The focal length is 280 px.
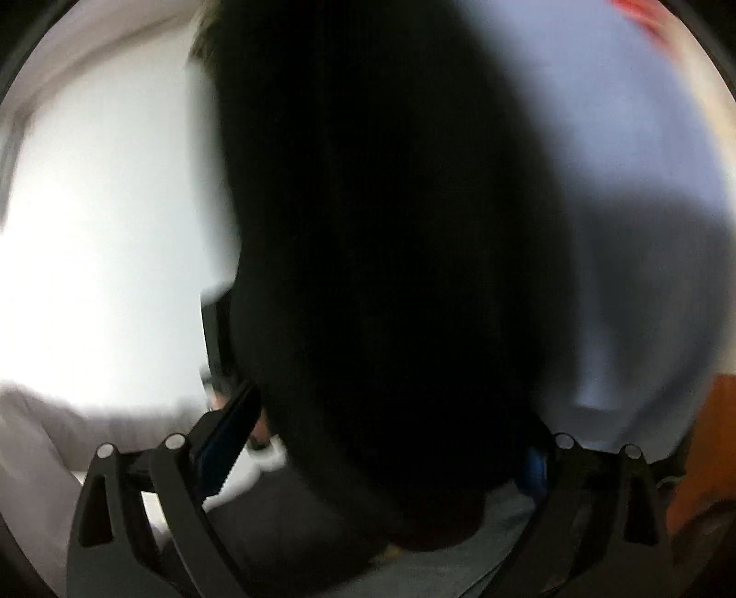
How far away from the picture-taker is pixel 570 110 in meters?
0.056

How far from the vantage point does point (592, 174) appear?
0.060 meters
